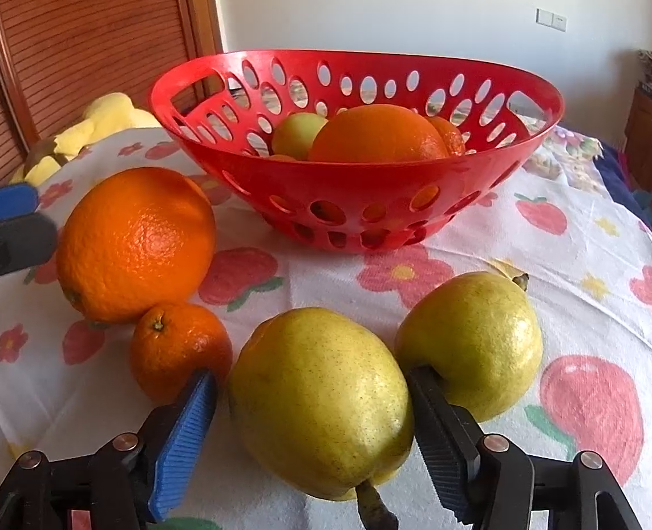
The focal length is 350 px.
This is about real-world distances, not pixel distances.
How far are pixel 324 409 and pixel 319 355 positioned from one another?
16 mm

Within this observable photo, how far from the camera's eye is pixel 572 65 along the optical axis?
133.2 centimetres

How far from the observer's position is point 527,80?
18.6cm

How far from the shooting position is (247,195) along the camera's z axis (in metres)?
0.158

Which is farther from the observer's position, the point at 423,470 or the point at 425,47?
the point at 425,47

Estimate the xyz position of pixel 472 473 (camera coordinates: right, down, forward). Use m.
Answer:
(0.035, 0.048, 0.066)

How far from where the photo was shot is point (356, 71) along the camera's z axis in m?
0.282

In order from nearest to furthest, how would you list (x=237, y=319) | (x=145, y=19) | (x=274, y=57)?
1. (x=237, y=319)
2. (x=274, y=57)
3. (x=145, y=19)

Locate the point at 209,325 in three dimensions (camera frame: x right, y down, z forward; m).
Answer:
(-0.048, 0.025, 0.138)

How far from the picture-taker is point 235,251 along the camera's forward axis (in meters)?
0.218

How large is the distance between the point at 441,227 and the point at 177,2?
49.42 inches

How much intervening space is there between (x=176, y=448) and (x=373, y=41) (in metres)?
2.109

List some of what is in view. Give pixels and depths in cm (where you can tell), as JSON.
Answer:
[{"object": "small mandarin", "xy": [178, 350], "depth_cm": 12.5}, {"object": "red perforated basket", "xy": [375, 190], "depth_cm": 12.8}, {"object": "large orange", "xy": [138, 241], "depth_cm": 13.3}, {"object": "yellow-green pear", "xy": [323, 401], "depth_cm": 8.9}, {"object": "wooden slatted door", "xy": [61, 19]}]

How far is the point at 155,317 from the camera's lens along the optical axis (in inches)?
5.16

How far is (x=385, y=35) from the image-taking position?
1.645 m

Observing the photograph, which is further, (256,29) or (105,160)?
(256,29)

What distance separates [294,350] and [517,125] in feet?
0.662

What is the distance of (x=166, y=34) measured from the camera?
90.5 centimetres
